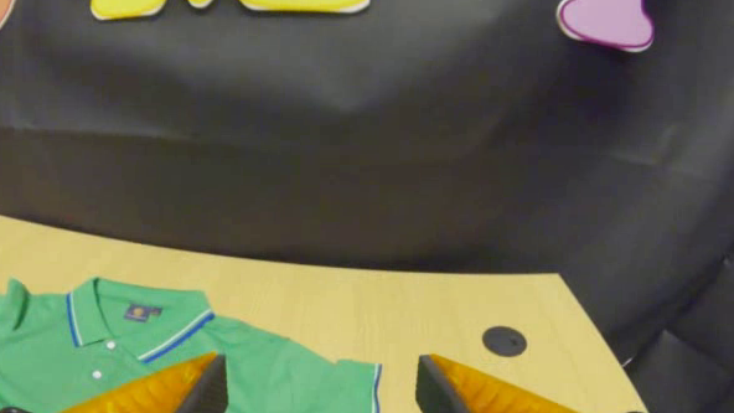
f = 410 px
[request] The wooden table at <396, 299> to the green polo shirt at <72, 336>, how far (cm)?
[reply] 38.4 cm or so.
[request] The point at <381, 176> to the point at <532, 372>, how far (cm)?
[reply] 31.5 cm or so.
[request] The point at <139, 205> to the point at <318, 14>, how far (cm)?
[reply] 37.3 cm or so.
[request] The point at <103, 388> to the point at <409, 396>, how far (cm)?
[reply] 28.5 cm or so.
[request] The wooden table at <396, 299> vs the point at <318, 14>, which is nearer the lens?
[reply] The point at <318, 14> is the nearer one.
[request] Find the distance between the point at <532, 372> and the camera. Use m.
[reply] It's roughly 0.369 m from the lens.
